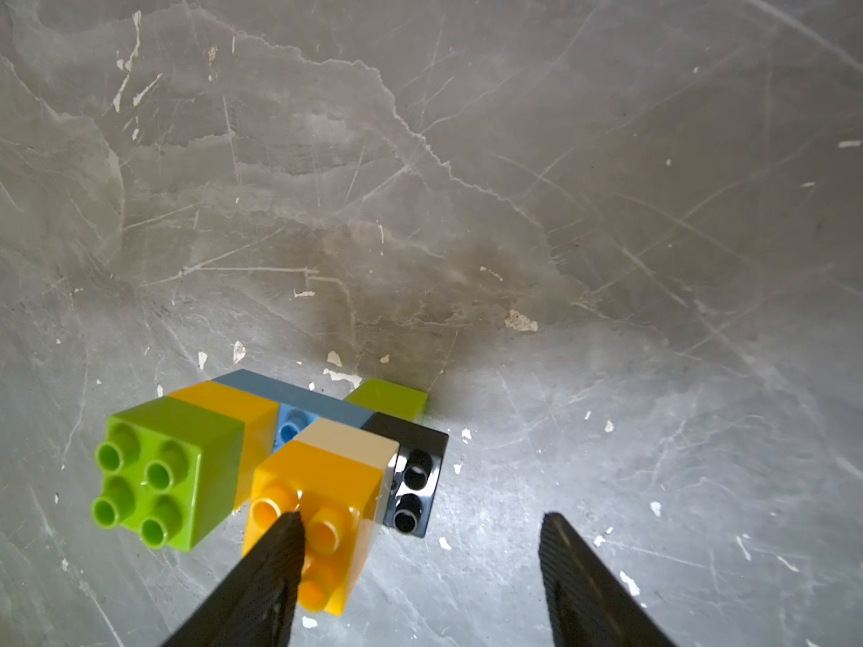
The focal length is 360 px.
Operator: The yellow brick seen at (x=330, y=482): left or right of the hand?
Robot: Left
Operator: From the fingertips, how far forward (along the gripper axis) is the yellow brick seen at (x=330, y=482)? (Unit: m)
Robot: 0.007 m
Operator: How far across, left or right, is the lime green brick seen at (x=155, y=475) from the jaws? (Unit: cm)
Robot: Left 7.8 cm
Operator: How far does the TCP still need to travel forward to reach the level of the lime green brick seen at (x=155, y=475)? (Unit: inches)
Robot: 0.5 in
